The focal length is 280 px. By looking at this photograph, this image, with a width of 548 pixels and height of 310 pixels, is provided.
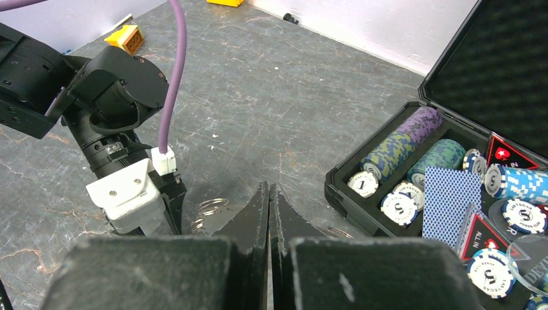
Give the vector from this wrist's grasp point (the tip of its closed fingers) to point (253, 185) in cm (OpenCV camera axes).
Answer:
(-2.7, 2.8, 27.2)

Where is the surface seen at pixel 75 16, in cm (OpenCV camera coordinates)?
(-51.6, -36.6, 72.7)

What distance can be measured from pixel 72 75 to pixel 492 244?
455 millimetres

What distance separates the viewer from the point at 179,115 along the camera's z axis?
524 millimetres

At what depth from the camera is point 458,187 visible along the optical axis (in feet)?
1.036

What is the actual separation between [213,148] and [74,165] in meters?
0.243

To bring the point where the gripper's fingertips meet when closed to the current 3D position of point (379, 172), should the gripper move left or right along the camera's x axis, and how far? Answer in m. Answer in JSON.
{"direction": "right", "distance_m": 0.134}

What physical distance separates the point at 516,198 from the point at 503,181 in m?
0.026

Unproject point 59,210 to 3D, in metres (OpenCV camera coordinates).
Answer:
(-0.329, 0.085, 0.427)

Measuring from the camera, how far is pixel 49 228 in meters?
0.412

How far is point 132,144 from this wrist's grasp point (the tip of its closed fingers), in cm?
21.3

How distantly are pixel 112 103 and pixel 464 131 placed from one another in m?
0.432

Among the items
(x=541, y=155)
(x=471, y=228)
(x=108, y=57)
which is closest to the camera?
(x=108, y=57)

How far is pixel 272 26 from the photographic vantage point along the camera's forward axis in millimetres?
669

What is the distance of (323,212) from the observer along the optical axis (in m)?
0.388

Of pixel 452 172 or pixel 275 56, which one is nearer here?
pixel 452 172

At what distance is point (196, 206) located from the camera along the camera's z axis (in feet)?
1.347

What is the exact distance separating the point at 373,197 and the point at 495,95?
23.1cm

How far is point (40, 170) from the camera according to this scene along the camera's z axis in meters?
0.477

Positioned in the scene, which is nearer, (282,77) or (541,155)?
(541,155)

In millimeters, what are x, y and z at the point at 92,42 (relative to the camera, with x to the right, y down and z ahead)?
(-462, -291, 708)

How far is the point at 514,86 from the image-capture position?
0.365m

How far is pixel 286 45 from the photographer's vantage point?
61.8 cm

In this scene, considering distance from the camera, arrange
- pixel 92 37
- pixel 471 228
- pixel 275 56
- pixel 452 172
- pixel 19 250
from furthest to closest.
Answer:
pixel 92 37, pixel 275 56, pixel 19 250, pixel 452 172, pixel 471 228

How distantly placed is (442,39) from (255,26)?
15.90 inches

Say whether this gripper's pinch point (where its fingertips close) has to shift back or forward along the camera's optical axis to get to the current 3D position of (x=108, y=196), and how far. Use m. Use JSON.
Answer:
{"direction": "forward", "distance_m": 0.070}

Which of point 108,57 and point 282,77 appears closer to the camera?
point 108,57
